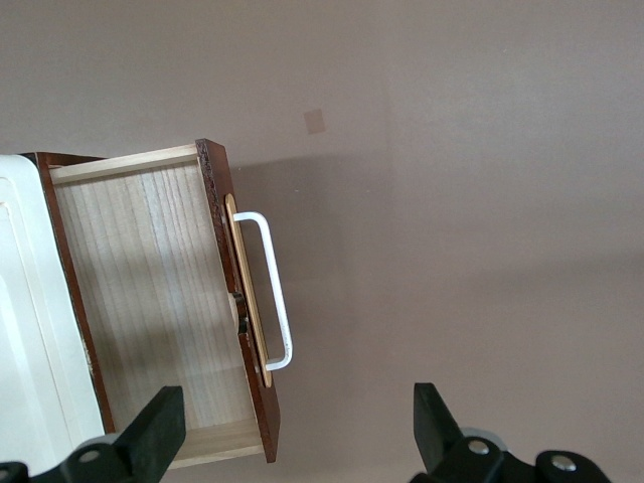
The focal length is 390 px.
How much lateral travel brings the tool tip in line with the drawer seen at <152, 292>? [centimetres]

Close to 16.3 centimetres to the left.

how far ahead along the gripper direction is the drawer seen at <152, 292>
[centimetres]

Estimated 23.4 centimetres.

